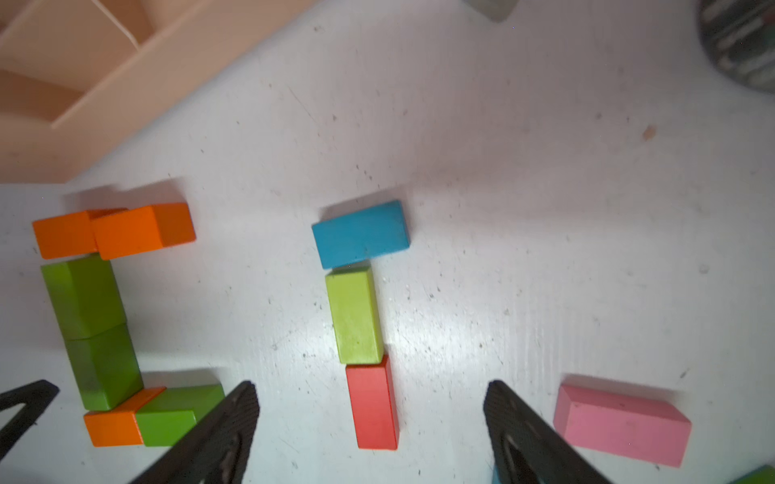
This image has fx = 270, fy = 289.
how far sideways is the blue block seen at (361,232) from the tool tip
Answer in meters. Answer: Roughly 0.011 m left for the blue block seen at (361,232).
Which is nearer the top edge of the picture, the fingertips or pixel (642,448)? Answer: The fingertips are closer to the top edge than pixel (642,448).
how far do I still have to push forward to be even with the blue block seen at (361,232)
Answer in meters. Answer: 0.094 m along the approach axis.
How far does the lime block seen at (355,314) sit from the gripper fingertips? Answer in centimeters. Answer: 9.0 cm.
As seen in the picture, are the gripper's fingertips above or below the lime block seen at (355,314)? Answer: In the picture, the gripper's fingertips are below the lime block seen at (355,314).
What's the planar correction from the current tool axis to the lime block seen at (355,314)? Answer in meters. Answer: The alignment correction needed for the lime block seen at (355,314) in the gripper's frame is 0.016 m left and 0.035 m down.
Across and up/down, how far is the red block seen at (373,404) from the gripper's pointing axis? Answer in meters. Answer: In the gripper's frame, pointing the fingers straight at the red block seen at (373,404) calls for a shift of 0.003 m left and 0.093 m down.
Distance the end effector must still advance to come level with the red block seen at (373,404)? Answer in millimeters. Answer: Roughly 61 mm.
